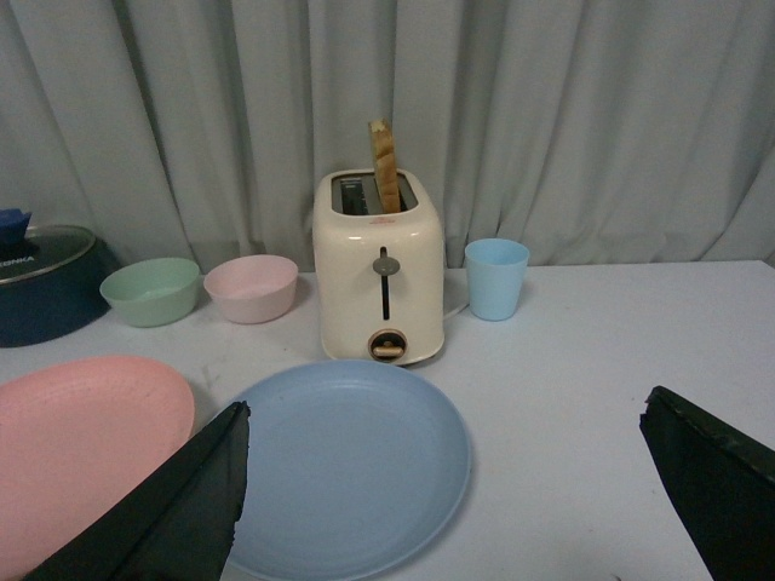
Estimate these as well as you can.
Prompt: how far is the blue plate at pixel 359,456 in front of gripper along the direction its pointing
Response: 0.212 m

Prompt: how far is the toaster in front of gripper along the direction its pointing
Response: 0.315 m

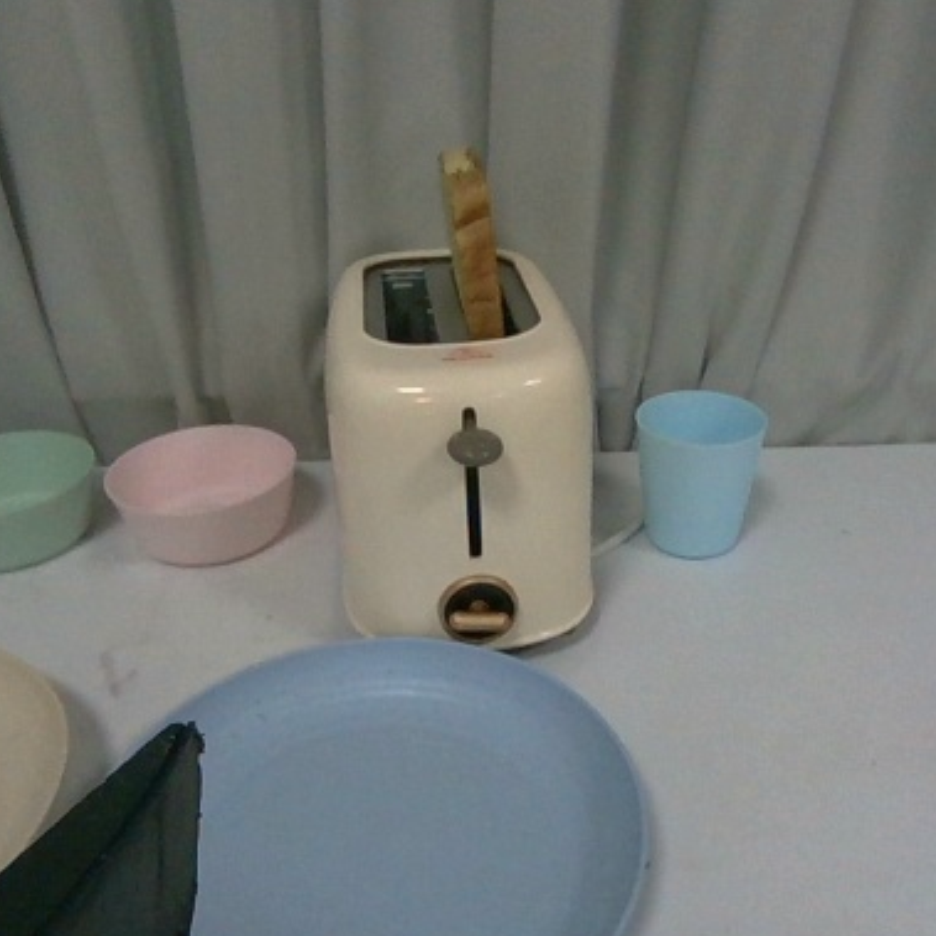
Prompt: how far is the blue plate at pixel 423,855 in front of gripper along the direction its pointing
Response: 0.202 m

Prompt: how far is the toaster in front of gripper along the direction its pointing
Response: 0.318 m

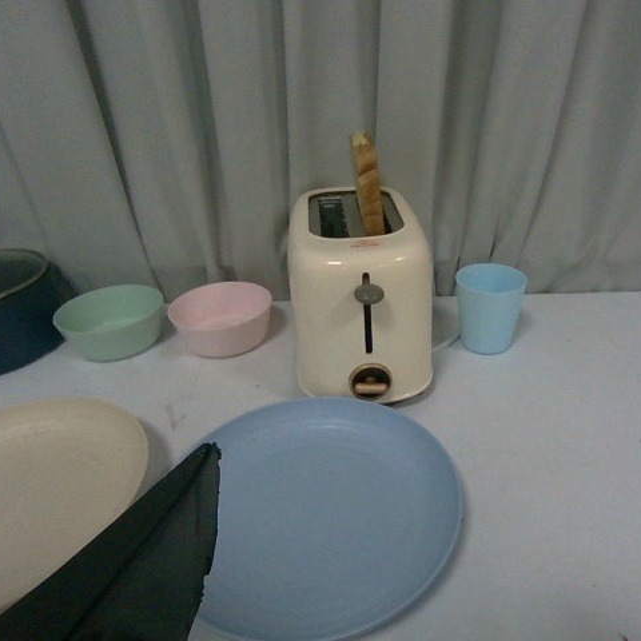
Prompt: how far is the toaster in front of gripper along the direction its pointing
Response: 0.313 m

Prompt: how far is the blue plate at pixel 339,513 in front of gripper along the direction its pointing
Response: 0.203 m

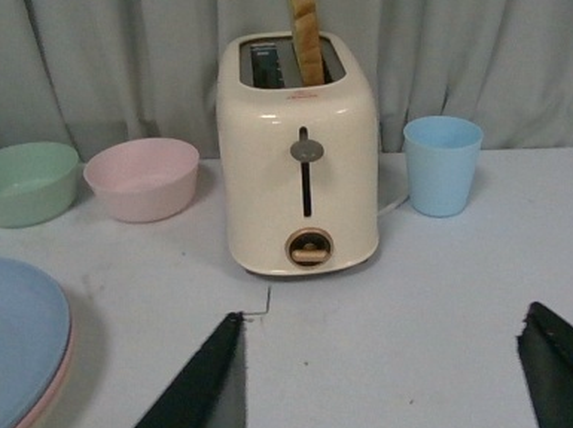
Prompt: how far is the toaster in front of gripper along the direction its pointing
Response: 0.318 m

